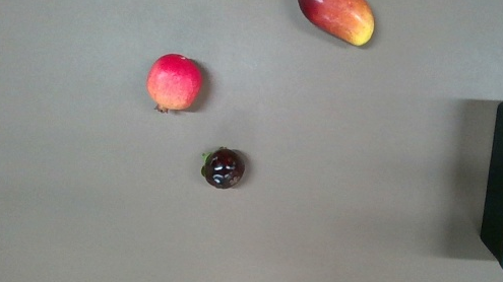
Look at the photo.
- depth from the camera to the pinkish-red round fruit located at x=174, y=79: 54.6 cm
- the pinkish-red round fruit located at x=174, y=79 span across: 7.9 cm
